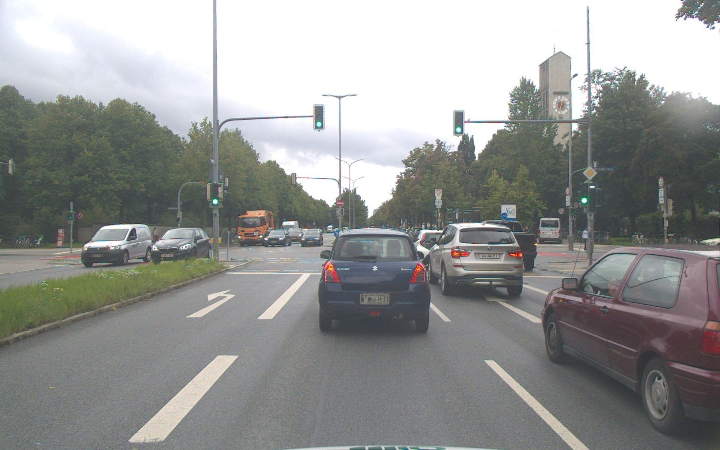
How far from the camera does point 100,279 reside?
456 inches

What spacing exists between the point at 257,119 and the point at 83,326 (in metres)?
15.9

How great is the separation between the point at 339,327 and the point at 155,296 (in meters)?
6.20

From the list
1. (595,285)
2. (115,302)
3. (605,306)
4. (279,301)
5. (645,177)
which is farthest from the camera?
(645,177)

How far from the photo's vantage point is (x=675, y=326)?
15.3 ft

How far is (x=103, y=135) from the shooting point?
61.4 metres

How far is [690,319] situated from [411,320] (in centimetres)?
487

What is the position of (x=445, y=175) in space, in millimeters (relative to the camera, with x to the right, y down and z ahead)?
(9199, -5059, 69746)

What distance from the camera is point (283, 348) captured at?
778cm

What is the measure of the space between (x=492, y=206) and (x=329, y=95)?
2408 cm

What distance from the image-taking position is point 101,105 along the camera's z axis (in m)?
63.9

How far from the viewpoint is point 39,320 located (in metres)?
8.59

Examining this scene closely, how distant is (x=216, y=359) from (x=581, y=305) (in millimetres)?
4062

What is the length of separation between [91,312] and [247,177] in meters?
58.8

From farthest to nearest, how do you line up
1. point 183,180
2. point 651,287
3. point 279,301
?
1. point 183,180
2. point 279,301
3. point 651,287

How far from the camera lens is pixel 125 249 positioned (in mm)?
27252

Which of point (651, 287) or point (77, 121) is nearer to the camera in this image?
point (651, 287)

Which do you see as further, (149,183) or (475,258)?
(149,183)

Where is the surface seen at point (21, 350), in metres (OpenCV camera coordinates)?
(-4.27, 1.52, 7.50)

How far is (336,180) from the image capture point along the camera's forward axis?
5328 cm

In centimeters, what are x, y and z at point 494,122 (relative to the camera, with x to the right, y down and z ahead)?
(521, -383, 2458)

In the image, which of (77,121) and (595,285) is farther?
(77,121)

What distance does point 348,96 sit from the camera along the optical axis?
2104 inches
